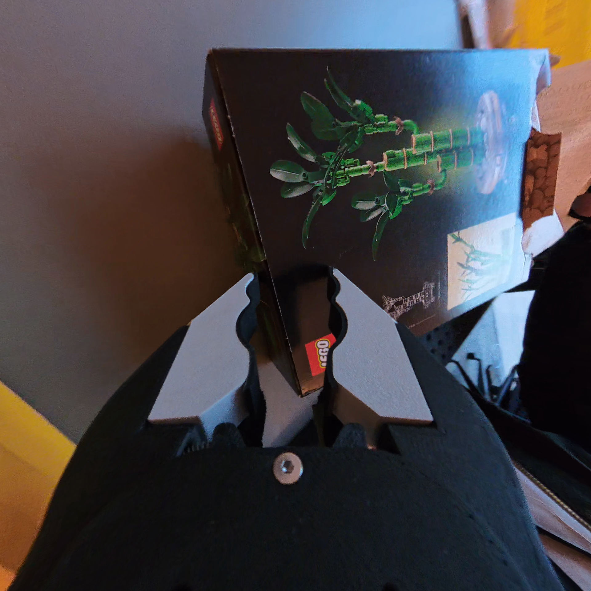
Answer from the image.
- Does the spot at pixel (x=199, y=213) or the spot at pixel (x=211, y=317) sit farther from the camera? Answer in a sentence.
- Between the spot at pixel (x=211, y=317) and the spot at pixel (x=199, y=213), the one that lies farther from the camera is the spot at pixel (x=199, y=213).
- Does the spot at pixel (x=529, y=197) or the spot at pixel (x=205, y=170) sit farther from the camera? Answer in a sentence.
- Between the spot at pixel (x=205, y=170) and the spot at pixel (x=529, y=197), the one that lies farther from the camera is the spot at pixel (x=529, y=197).
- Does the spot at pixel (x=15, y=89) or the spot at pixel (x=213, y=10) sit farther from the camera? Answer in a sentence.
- Between the spot at pixel (x=213, y=10) and the spot at pixel (x=15, y=89), the one that lies farther from the camera is the spot at pixel (x=213, y=10).
